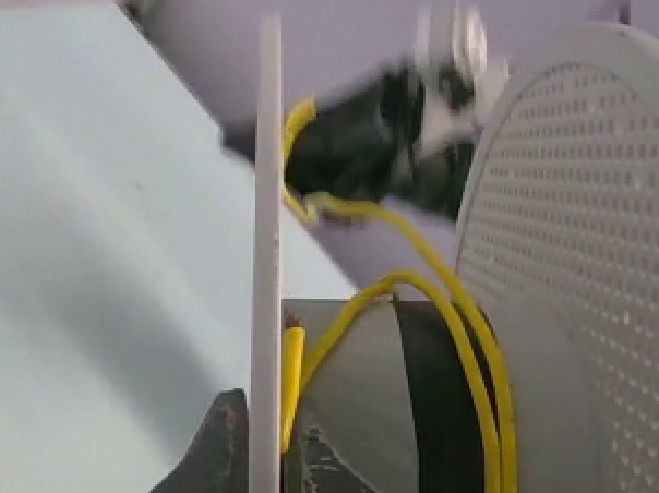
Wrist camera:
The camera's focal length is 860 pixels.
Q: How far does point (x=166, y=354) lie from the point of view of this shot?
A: Close to 0.710 m.
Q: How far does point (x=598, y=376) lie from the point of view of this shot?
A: Close to 0.150 m.
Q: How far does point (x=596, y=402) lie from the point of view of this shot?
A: Close to 0.150 m.
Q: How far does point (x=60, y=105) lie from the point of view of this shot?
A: Close to 0.824 m.
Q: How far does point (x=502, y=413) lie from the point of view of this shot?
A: Close to 0.156 m.
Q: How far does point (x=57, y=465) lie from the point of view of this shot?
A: Close to 0.582 m.
